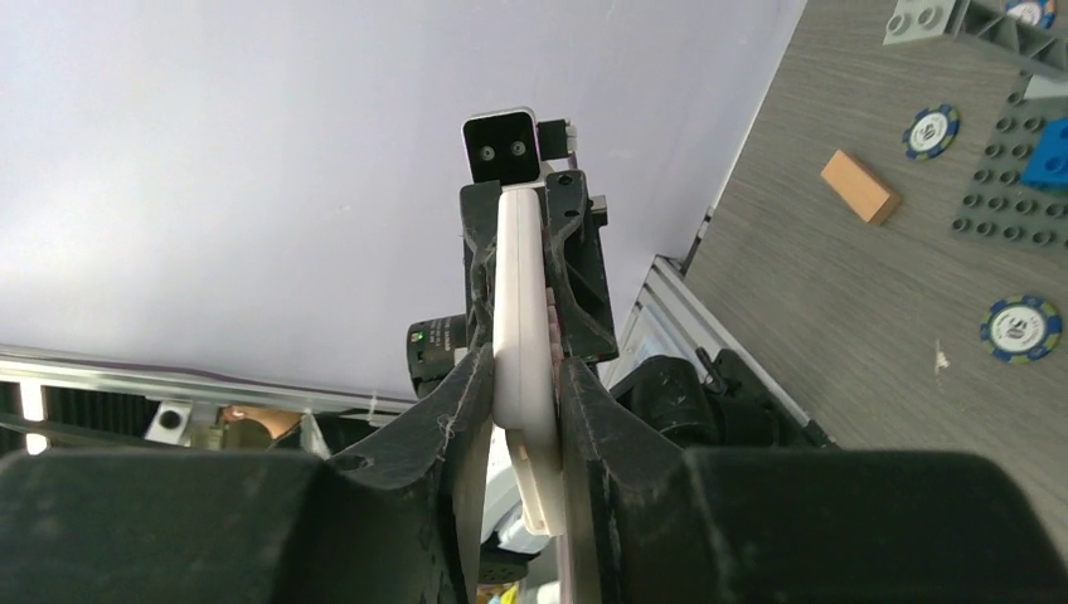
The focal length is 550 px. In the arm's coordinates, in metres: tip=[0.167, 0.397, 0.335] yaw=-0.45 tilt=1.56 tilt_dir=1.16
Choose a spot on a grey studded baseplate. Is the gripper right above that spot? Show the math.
Grey studded baseplate: pixel (1014, 214)
Where the gripper would land: right of the image
Offset right in the image ≈ 0.007 m (measured in the arm's xy plane; from this camera angle, the point appears left of the landing spot)
Offset up in the image ≈ 0.162 m
Image right, in the arm's axes = (cos(yaw), sin(yaw)) = (cos(-0.45), sin(-0.45)) = (0.900, -0.435)
Image up, in the arm's axes = (-sin(yaw), cos(yaw)) = (0.435, 0.900)
Move = offset right × image right + offset up × image up = 0.007 × (0.900, -0.435) + 0.162 × (0.435, 0.900) = (0.077, 0.143) m
Goal = tip + move = (0.167, 0.397) + (0.077, 0.143) = (0.244, 0.540) m
Length of the move = √(0.077² + 0.143²) = 0.162 m
Lined up (within 0.02 m)? 0.162 ≥ 0.02, so no
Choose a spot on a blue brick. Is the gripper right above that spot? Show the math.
Blue brick: pixel (1039, 169)
Where the gripper would land: right of the image
Offset right in the image ≈ 0.039 m (measured in the arm's xy plane; from this camera angle, the point appears left of the landing spot)
Offset up in the image ≈ 0.152 m
Image right, in the arm's axes = (cos(yaw), sin(yaw)) = (cos(-0.45), sin(-0.45)) = (0.900, -0.435)
Image up, in the arm's axes = (-sin(yaw), cos(yaw)) = (0.435, 0.900)
Move = offset right × image right + offset up × image up = 0.039 × (0.900, -0.435) + 0.152 × (0.435, 0.900) = (0.101, 0.120) m
Goal = tip + move = (0.167, 0.397) + (0.101, 0.120) = (0.268, 0.517) m
Length of the move = √(0.101² + 0.120²) = 0.157 m
Lined up (within 0.02 m)? 0.157 ≥ 0.02, so no
